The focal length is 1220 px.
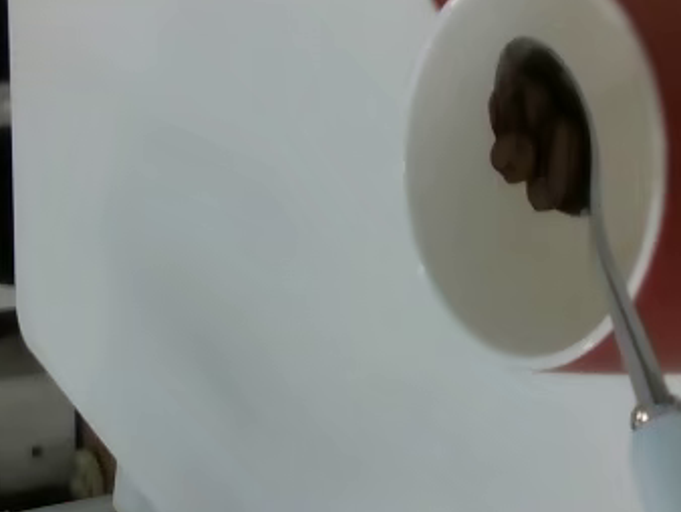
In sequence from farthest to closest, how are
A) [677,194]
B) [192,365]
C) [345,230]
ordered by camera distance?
1. [192,365]
2. [345,230]
3. [677,194]

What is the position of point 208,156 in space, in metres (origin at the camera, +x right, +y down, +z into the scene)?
(-0.061, -0.046, 0.565)

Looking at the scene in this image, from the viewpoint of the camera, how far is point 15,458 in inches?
115.68

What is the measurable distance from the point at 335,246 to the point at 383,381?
0.057 meters

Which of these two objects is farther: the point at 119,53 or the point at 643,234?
the point at 119,53

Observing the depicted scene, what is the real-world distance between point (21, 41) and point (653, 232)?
0.637 m

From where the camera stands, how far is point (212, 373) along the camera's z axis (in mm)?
585

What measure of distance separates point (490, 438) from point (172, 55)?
274 mm

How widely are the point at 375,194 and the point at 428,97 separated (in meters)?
0.180

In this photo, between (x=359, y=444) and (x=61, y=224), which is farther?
(x=61, y=224)

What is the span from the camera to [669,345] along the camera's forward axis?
0.770ft

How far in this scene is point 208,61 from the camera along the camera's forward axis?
0.556 meters

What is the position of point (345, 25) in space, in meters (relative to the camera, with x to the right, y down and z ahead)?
(0.002, -0.084, 0.457)

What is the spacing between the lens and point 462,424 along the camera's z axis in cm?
41.4

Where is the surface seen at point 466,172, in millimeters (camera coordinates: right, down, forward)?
(27, -18, 269)

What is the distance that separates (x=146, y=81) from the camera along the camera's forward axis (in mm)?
619

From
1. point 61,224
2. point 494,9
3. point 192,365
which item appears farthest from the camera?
point 61,224

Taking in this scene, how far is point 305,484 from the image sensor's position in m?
0.516

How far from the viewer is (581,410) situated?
36.3 centimetres

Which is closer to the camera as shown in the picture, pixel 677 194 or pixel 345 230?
pixel 677 194

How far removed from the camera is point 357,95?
45.2 centimetres

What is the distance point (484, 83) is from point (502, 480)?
0.174m

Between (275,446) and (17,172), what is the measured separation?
36.9 cm
